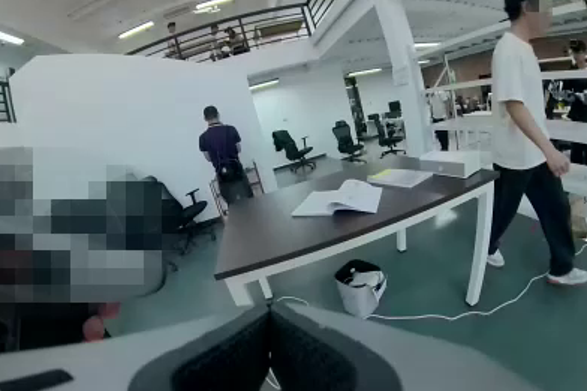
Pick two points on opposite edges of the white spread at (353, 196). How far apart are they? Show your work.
Physical size ≈ 35.3 cm
Endpoints: (305, 200), (381, 195)
Size in pixels = sqrt((381 - 305)^2 + (200 - 195)^2) = 76 px
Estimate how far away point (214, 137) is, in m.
2.547
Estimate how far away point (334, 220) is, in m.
0.825
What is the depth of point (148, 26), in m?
4.408
